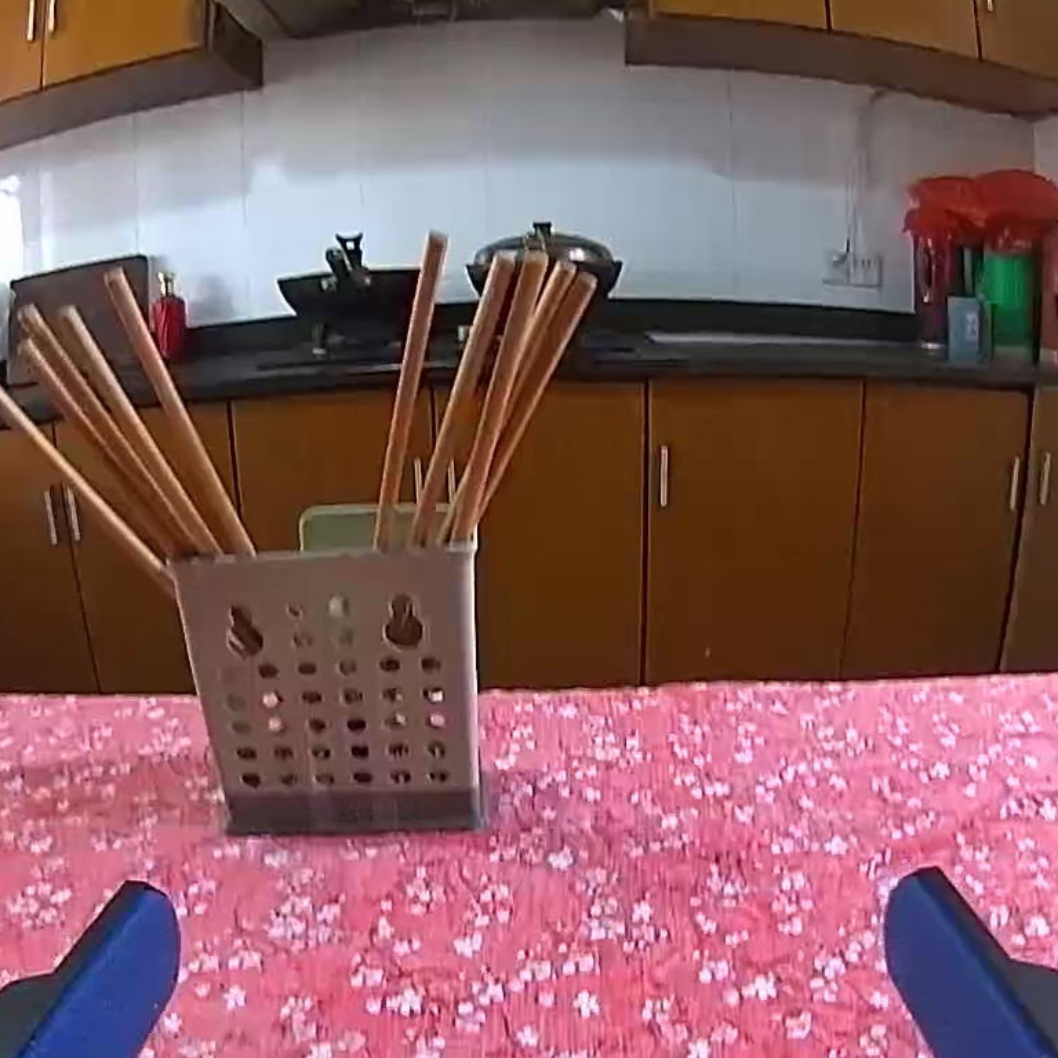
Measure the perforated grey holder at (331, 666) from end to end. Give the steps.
Physical size ≈ 12.4 cm
Endpoints: (199, 696), (475, 686)
Size in the image = sqrt((475 - 199)^2 + (696 - 686)^2) = 276 px
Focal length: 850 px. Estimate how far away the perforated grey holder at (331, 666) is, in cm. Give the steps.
Depth = focal length * physical size / size in the image = 850 * 12.4 / 276 = 38.2 cm
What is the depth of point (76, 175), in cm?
171.7
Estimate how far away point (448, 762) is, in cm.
38.2
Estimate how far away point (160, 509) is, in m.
0.31
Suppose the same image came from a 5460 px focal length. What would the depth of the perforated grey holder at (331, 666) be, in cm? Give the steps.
Depth = focal length * physical size / size in the image = 5460 * 12.4 / 276 = 245.3 cm
